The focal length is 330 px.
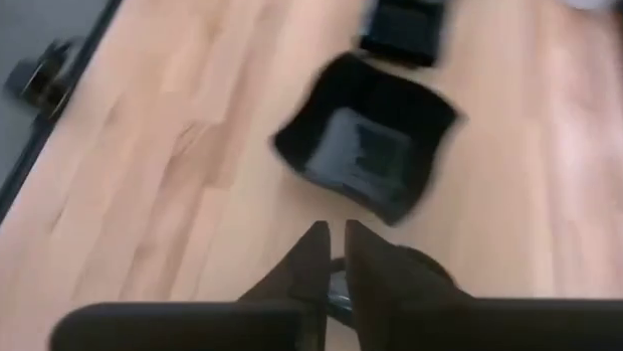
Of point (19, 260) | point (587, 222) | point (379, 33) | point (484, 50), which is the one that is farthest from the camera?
point (484, 50)

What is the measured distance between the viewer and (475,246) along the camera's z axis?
0.351 meters

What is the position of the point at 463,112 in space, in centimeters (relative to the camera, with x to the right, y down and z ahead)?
(19.4, -8.0, 41.6)

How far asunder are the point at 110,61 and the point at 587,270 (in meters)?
0.618

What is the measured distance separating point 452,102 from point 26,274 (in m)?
0.517

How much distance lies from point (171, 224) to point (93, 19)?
12.87 inches

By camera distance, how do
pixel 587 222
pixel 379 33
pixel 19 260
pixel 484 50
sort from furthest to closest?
1. pixel 484 50
2. pixel 587 222
3. pixel 19 260
4. pixel 379 33

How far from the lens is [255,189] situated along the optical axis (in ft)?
1.195

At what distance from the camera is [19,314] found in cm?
30.6

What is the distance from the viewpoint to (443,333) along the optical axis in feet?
0.157

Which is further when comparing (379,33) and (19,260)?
(19,260)

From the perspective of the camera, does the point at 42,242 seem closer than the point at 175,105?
Yes

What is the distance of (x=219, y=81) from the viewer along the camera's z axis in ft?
1.367

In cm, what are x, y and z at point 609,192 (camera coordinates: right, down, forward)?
(35.0, 2.0, 38.3)

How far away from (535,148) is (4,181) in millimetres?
621

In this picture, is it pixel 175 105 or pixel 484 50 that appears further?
pixel 484 50

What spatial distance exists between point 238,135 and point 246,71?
0.306 feet

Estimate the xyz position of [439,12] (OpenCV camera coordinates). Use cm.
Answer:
(9.7, -12.3, 24.7)

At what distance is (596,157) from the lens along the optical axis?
0.400m

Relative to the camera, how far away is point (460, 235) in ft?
1.164

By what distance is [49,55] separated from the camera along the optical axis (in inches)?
14.61

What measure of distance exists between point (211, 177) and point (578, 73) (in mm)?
506

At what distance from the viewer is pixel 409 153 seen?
19.2 cm
